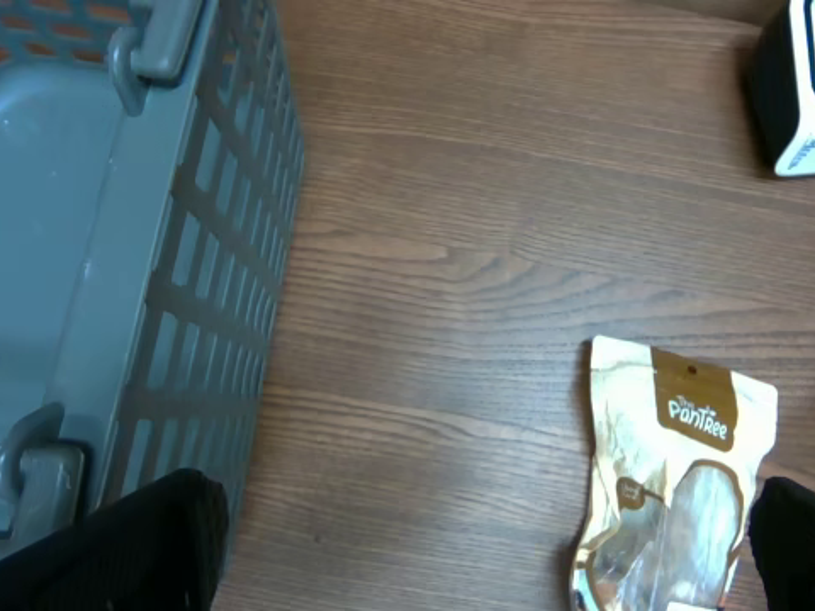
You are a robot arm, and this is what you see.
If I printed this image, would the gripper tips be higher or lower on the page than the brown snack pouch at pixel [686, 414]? In the image, the gripper tips appear lower than the brown snack pouch at pixel [686, 414].
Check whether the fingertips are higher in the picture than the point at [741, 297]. No.
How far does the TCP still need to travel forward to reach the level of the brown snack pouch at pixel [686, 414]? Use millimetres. Around 231 mm to go.
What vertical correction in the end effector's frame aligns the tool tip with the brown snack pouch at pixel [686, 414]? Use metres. It's 0.157 m down in the gripper's frame.
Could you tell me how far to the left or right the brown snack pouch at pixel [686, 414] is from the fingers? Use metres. About 0.137 m right, I think.
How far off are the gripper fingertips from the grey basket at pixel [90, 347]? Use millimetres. Something like 117 mm.
